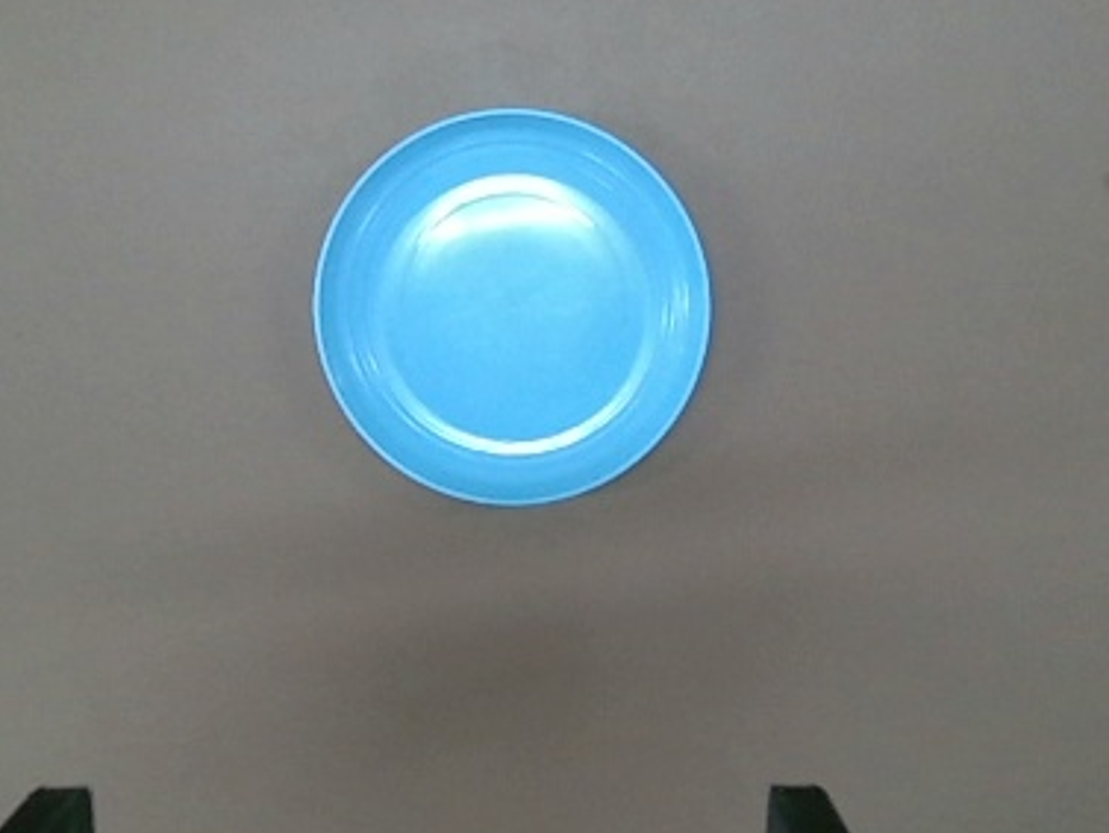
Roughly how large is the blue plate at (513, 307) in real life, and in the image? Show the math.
True size ≈ 19.7 cm
Opposite edges: (511, 110), (511, 504)
Size in pixels = 504 - 110 = 394 px
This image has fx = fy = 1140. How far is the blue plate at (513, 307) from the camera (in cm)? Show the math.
Depth = focal length · true size / size in pixels = 1140 · 19.7 / 394 = 57.0 cm
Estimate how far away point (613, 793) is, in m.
0.62
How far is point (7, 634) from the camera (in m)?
0.62
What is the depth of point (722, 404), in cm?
59.3
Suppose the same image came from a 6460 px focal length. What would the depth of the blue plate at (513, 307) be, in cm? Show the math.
Depth = focal length · true size / size in pixels = 6460 · 19.7 / 394 = 323.0 cm
